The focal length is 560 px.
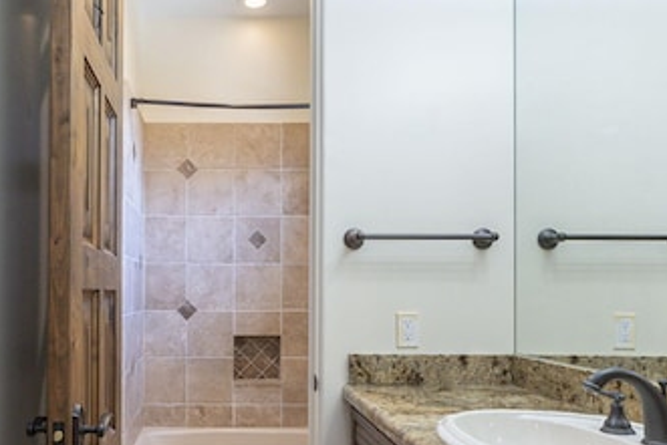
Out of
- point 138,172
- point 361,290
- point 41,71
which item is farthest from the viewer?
point 138,172

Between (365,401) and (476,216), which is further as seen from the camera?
(476,216)

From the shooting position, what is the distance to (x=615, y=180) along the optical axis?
1.70 meters

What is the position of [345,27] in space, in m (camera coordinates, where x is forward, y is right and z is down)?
(1.93, 0.02, -0.62)

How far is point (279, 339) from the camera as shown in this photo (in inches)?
141

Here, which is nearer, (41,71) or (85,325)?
(85,325)

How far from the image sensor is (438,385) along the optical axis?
185cm

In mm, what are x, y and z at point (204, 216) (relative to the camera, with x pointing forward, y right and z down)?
(3538, -835, -37)

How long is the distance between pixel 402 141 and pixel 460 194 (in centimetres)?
26

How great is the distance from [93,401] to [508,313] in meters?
1.34

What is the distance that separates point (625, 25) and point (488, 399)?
104 centimetres

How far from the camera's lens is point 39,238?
1.39 m

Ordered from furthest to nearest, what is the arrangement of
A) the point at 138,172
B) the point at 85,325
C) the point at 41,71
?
the point at 138,172, the point at 41,71, the point at 85,325

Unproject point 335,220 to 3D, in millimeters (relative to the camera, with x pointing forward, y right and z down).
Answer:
(1855, -8, -1)

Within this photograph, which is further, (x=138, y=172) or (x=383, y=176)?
(x=138, y=172)

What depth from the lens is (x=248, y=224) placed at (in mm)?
3604

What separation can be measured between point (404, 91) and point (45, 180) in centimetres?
115

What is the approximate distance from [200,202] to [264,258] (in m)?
0.55

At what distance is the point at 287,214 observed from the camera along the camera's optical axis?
3.68m

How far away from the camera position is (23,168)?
1.29 metres

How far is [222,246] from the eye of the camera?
3.54 metres

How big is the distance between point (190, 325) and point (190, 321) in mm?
26

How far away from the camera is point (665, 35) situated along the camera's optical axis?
1540 millimetres
